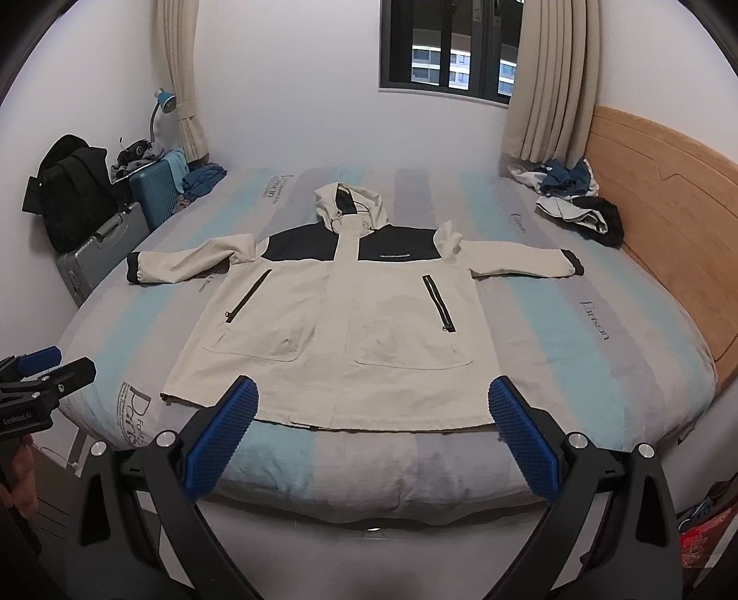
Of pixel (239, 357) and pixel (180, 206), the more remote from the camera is pixel (180, 206).
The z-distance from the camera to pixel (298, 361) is 45 cm.
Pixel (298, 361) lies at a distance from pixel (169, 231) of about 88 cm.
